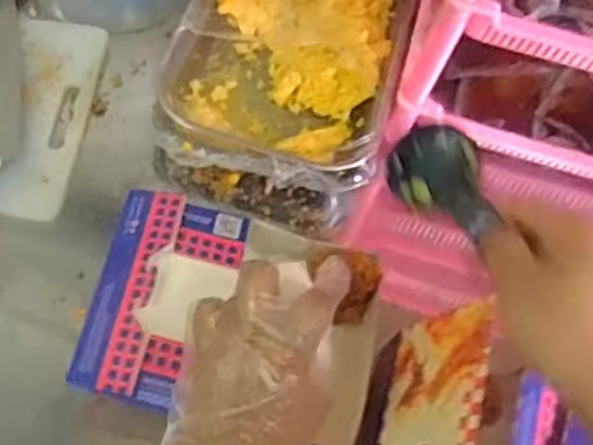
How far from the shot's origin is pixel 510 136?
0.746 meters

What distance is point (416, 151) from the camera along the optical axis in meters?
0.509

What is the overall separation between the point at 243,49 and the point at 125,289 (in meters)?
0.320

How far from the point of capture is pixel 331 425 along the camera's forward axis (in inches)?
25.95

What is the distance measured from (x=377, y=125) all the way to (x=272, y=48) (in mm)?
151

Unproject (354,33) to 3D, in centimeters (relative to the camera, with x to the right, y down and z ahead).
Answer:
(5.7, -19.1, 75.9)

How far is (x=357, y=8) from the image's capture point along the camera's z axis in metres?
0.759

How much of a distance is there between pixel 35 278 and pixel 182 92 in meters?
0.225

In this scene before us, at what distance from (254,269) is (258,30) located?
37.1 cm

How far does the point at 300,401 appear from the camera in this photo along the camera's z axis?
1.639 feet

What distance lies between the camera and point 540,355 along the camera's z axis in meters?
0.412

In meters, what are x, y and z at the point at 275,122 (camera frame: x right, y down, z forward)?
(-0.023, -0.101, 0.752)

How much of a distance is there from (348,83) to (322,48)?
0.172 feet

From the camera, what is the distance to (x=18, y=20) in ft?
2.457

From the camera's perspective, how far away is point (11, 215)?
65.0cm

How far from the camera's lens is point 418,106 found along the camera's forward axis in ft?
2.314

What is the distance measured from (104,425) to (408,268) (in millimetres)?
444

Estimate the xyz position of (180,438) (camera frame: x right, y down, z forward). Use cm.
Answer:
(-7.3, 13.0, 46.5)
